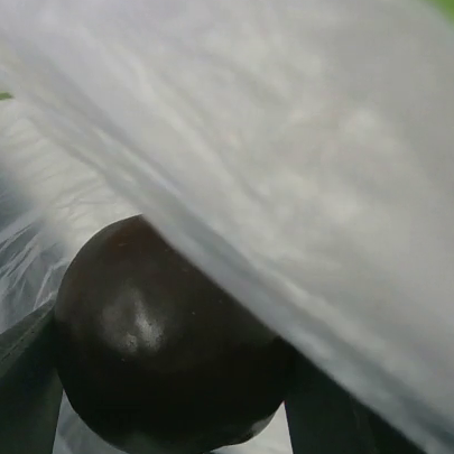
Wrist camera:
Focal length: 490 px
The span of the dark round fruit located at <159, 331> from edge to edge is 0.06 meters.
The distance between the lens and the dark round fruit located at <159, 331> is 0.11 meters.
